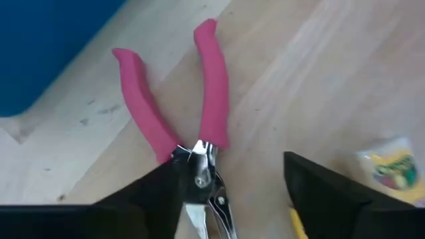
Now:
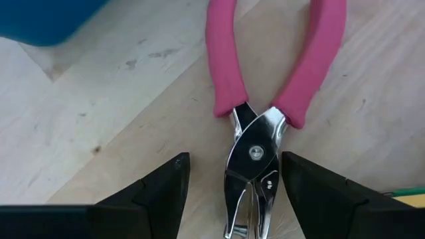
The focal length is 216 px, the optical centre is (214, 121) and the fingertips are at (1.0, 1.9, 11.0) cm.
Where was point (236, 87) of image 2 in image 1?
[164, 138]
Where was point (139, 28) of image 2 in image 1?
[88, 91]
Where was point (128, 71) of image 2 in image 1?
[82, 128]
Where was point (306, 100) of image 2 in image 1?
[222, 129]
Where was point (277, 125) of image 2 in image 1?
[208, 152]
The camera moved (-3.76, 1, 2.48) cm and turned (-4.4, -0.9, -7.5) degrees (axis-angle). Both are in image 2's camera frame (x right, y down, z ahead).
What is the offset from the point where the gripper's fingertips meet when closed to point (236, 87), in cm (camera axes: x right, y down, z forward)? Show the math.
Same point in image 1: (164, 138)
Lens distortion: small
Without the rotation = (164, 138) rotated by (4.4, 0.9, 7.5) degrees = (167, 115)
Parallax in x = 167 - 236 = -69 px
Pixels from centre = 167 - 214 = -47 px
Depth = (focal length · move right - pixels from centre · move ahead) / parallax = (216 · (-3.76) - (-47) · 2.48) / (-69) = (-812.16 - (-116.56)) / (-69) = -695.6 / (-69) = 10.1 cm
Right of the camera = (x - centre x) · depth / focal length = (236 - 214) · 10.1 / 216 = 1.0 cm
Down from the camera = (y - centre y) · depth / focal length = (87 - 121) · 10.1 / 216 = -1.6 cm
From the fingertips = (right, down, depth) - fingertips = (1.0, -1.6, 10.1) - (1.0, 1.9, 11.0) = (0.0, -3.5, -0.9) cm
Between the fingers? no
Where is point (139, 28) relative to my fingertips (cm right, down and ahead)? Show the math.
Same point in image 1: (88, 91)
Lens distortion: small
Without the rotation = (88, 91) rotated by (4.4, 0.9, 7.5) degrees = (97, 58)
Parallax in x = 97 - 139 = -42 px
Pixels from centre = 97 - 214 = -117 px
Depth = (focal length · move right - pixels from centre · move ahead) / parallax = (216 · (-3.76) - (-117) · 2.48) / (-42) = (-812.16 - (-290.16)) / (-42) = -522 / (-42) = 12.4 cm
Right of the camera = (x - centre x) · depth / focal length = (139 - 214) · 12.4 / 216 = -4.3 cm
Down from the camera = (y - centre y) · depth / focal length = (28 - 121) · 12.4 / 216 = -5.3 cm
From the fingertips = (right, down, depth) - fingertips = (-4.3, -5.3, 12.4) - (1.0, 1.9, 11.0) = (-5.3, -7.2, 1.4) cm
Between the fingers? no
